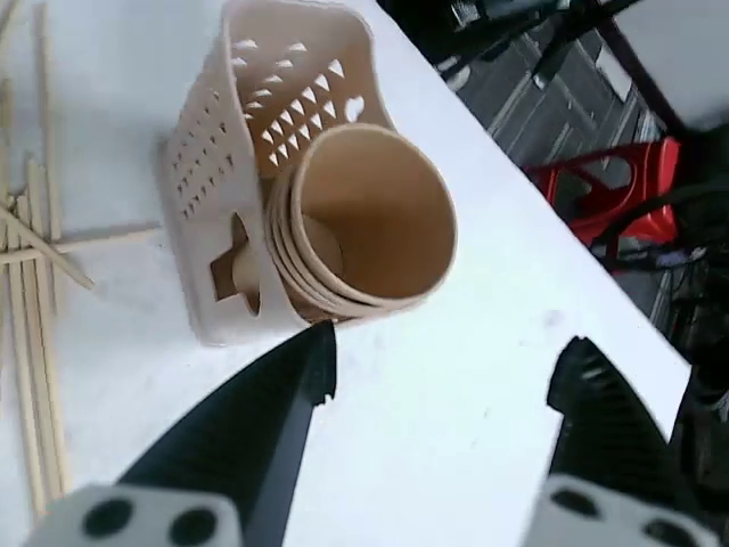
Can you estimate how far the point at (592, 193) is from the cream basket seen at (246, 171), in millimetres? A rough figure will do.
1471 millimeters
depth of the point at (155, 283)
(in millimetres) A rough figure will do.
322 millimeters
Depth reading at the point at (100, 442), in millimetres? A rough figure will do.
293 millimeters
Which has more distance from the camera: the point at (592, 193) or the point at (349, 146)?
the point at (592, 193)
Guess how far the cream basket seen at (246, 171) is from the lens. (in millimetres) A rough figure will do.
216 millimeters
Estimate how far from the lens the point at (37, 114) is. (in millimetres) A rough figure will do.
305 millimeters
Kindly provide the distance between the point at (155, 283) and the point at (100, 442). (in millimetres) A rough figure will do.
96 millimeters
